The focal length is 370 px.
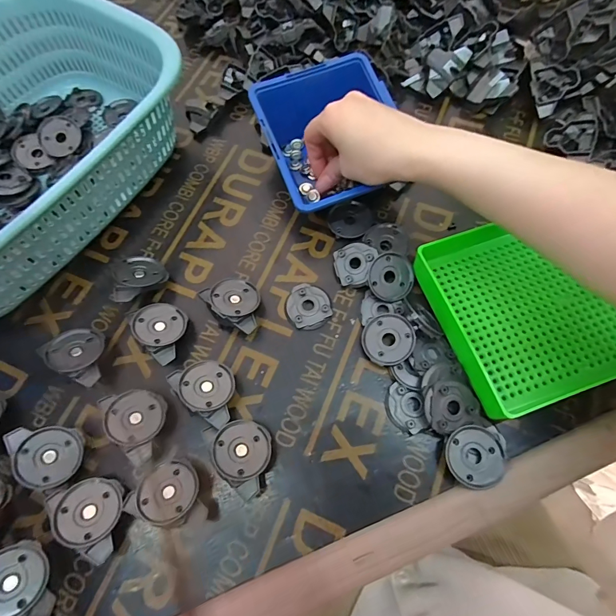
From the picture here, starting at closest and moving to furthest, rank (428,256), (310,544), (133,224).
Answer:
1. (310,544)
2. (428,256)
3. (133,224)

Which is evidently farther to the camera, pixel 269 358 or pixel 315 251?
pixel 315 251

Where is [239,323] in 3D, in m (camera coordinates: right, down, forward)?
(-0.057, 0.013, 0.305)

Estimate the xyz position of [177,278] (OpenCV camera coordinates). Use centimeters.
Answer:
(-12.5, -2.8, 34.9)

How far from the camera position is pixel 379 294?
12.67 inches

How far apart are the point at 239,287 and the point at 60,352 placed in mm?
155

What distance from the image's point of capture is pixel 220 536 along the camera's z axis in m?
0.269

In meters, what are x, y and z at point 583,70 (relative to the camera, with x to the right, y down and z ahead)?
(0.294, -0.254, 0.392)

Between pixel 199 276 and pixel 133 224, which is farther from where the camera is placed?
pixel 133 224

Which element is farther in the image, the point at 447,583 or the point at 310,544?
the point at 447,583

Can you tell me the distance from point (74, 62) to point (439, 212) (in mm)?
429

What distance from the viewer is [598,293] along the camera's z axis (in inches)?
9.39

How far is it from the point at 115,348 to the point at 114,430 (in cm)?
8.0

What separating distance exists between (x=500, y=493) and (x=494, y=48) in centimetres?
45.5

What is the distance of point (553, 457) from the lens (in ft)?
0.875

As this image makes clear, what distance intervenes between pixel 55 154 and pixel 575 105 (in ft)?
1.797

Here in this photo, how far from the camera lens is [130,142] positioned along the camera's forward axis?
1.046 ft

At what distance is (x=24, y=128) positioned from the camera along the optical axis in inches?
15.28

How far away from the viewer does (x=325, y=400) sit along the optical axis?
30.1 centimetres

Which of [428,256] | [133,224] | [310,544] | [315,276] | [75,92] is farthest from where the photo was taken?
[75,92]

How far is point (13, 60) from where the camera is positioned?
38.8cm

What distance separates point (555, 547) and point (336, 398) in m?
0.291

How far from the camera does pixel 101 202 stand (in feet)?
1.082
